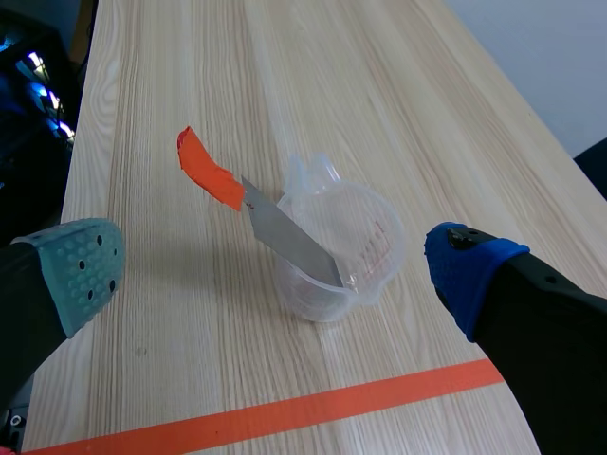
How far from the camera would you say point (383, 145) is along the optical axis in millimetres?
441

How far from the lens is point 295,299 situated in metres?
0.27

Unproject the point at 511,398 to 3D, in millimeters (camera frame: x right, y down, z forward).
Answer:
(163, 139, 294)

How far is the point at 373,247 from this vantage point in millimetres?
297

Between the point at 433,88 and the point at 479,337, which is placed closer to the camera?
the point at 479,337

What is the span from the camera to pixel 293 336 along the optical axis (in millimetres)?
294

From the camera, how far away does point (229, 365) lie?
0.899 ft

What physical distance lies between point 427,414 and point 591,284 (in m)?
0.23

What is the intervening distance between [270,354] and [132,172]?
220mm

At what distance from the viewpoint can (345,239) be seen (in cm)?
35.4

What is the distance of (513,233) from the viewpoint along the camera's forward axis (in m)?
0.40

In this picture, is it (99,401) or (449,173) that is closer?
(99,401)

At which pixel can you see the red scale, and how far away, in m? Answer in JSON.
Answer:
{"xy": [378, 240], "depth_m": 0.287}

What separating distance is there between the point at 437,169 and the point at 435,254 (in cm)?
35.0

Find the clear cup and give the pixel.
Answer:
[318, 300]

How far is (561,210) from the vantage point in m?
0.43

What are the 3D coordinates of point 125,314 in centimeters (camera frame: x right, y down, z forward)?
(-14.0, 6.8, 28.2)

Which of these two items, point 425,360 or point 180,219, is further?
point 180,219

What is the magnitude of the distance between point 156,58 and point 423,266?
40.6cm
